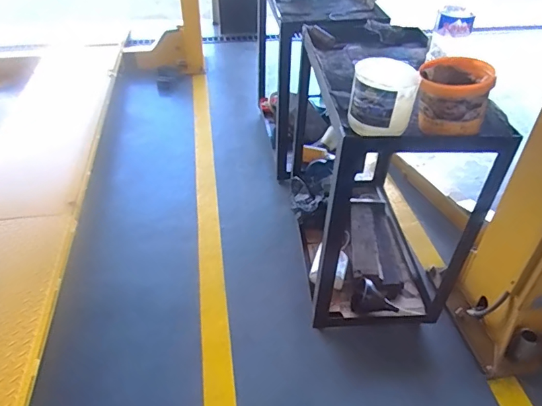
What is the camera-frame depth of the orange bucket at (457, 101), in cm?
116.3
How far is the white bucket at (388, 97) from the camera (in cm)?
114.0
